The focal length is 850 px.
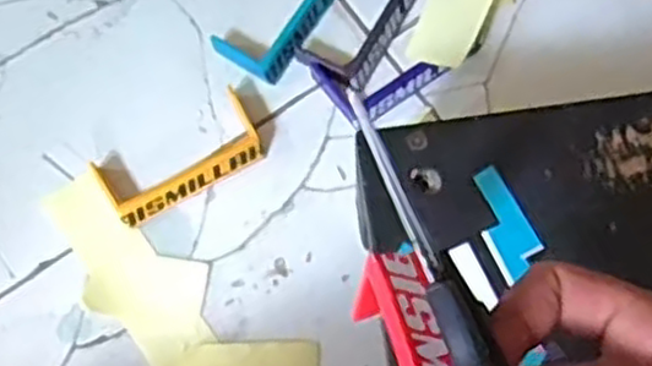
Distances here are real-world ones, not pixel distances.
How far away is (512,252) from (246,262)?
0.201 m

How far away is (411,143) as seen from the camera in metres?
0.429

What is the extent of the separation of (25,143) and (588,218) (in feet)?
1.235

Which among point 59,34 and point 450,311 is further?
point 59,34

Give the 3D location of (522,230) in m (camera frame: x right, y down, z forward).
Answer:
(0.095, 0.023, 0.418)

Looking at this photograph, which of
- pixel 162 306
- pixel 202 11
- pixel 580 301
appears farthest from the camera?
pixel 202 11

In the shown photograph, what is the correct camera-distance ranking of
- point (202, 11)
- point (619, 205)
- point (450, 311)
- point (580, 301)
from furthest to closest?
1. point (202, 11)
2. point (619, 205)
3. point (580, 301)
4. point (450, 311)

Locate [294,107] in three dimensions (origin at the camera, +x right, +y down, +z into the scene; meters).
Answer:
(-0.021, -0.052, 0.580)

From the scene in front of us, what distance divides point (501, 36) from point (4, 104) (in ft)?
1.147

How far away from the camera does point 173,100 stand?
59.0 cm

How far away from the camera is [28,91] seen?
0.596 metres

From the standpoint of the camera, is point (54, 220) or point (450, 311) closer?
point (450, 311)

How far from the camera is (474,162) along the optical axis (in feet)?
1.402

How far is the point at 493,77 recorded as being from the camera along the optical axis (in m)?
0.581

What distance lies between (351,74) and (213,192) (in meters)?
0.122

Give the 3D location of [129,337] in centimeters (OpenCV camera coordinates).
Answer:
(-12.6, 9.9, 54.2)

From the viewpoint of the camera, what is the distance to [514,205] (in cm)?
42.2

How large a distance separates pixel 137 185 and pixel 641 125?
12.53 inches

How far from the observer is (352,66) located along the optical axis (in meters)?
0.576

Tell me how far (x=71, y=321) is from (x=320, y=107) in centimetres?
21.7

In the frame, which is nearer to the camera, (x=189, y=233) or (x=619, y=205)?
(x=619, y=205)

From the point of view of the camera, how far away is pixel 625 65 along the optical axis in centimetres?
58.3

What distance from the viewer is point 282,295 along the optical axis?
1.795ft
